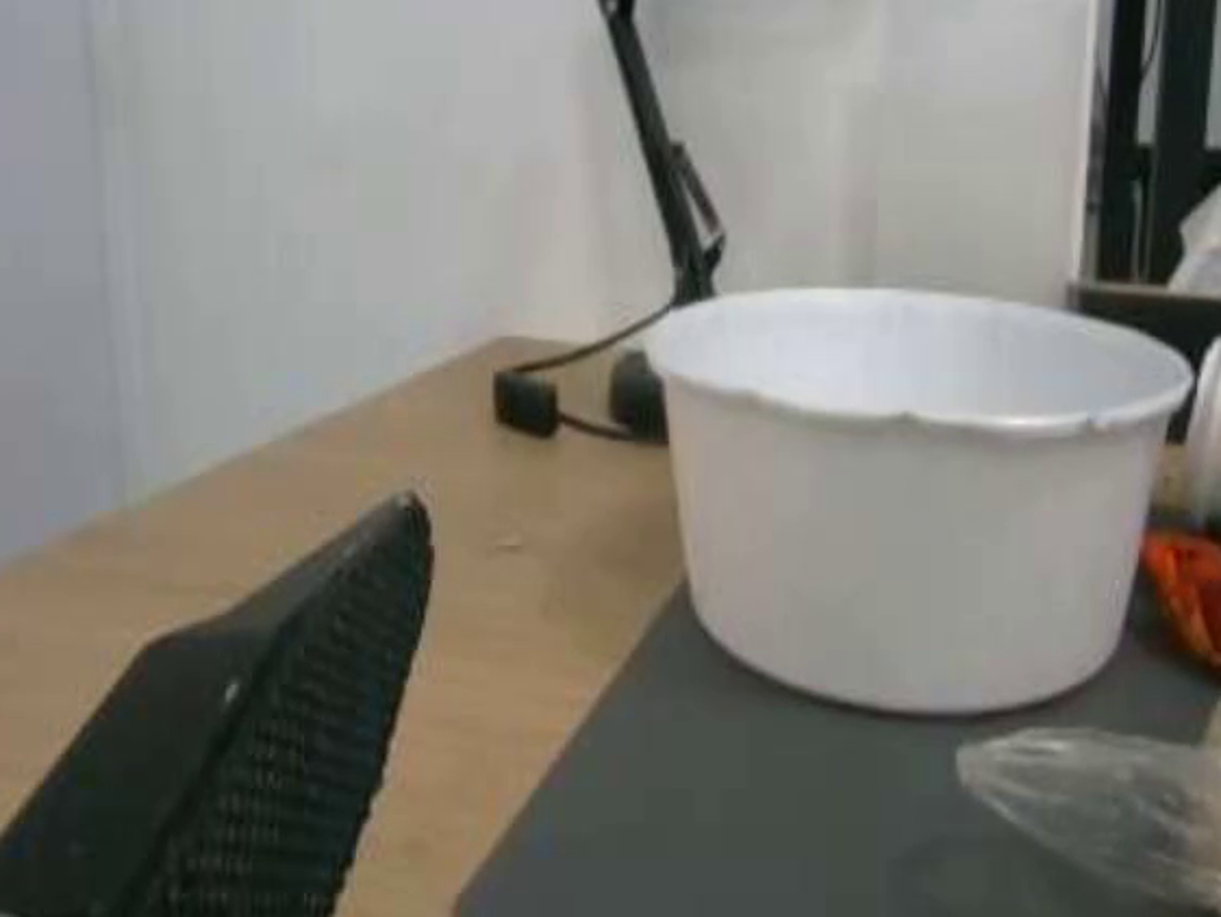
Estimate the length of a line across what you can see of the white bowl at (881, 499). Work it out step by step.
True size ≈ 17.9 cm
Edge pixels: (676, 479), (1140, 525)
Apparent size = sqrt((1140 - 676)^2 + (525 - 479)^2) = 466 px
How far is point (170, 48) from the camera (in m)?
0.989
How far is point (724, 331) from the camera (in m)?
0.526
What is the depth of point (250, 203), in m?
1.000
